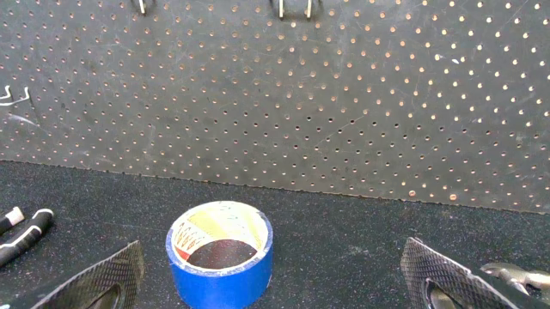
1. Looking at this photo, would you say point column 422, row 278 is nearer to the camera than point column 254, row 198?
yes
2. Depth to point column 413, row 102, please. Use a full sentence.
The range from the camera to point column 413, row 102 is 309mm.
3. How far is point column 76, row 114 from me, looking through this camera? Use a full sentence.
The scene depth at point column 76, row 114 is 387mm.
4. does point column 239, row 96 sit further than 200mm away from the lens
yes
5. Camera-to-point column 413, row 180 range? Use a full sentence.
Seen from the camera, point column 413, row 180 lies at a depth of 350mm.
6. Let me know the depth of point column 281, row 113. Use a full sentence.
From where the picture was taken, point column 281, row 113 is about 339mm away.
